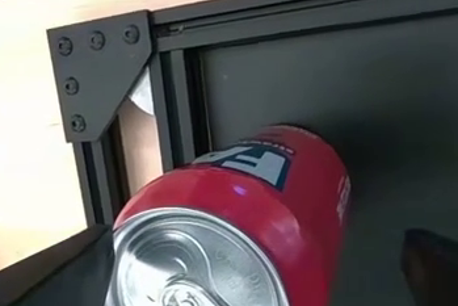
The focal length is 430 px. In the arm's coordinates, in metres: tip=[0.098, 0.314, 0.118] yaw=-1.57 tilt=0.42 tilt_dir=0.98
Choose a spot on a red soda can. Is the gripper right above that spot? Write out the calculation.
Red soda can: pixel (236, 262)
Where the gripper would land: (260, 249)
Error right in the picture ~ -0.002 m
Error up in the picture ~ 0.001 m
Picture right, in the arm's axes = (cos(yaw), sin(yaw)) = (cos(-1.57), sin(-1.57)) = (0.001, -1.000)
Picture up, in the arm's axes = (-sin(yaw), cos(yaw)) = (1.000, 0.001)
Move = error right * picture right + error up * picture up = -0.002 * (0.001, -1.000) + 0.001 * (1.000, 0.001) = (0.001, 0.002) m
Goal = tip + move = (0.098, 0.314) + (0.001, 0.002) = (0.099, 0.316) m
Distance to move = sqrt(0.001**2 + 0.002**2) = 0.002 m
Lined up (within 0.02 m)? 0.002 < 0.02, so yes
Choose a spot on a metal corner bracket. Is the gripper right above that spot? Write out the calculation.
Metal corner bracket: pixel (92, 67)
Where the gripper would land: (260, 249)
Error right in the picture ~ -0.108 m
Error up in the picture ~ 0.061 m
Picture right, in the arm's axes = (cos(yaw), sin(yaw)) = (cos(-1.57), sin(-1.57)) = (0.001, -1.000)
Picture up, in the arm's axes = (-sin(yaw), cos(yaw)) = (1.000, 0.001)
Move = error right * picture right + error up * picture up = -0.108 * (0.001, -1.000) + 0.061 * (1.000, 0.001) = (0.061, 0.108) m
Goal = tip + move = (0.098, 0.314) + (0.061, 0.108) = (0.159, 0.422) m
Distance to move = sqrt(0.061**2 + 0.108**2) = 0.124 m
Lined up (within 0.02 m)? 0.124 >= 0.02, so no
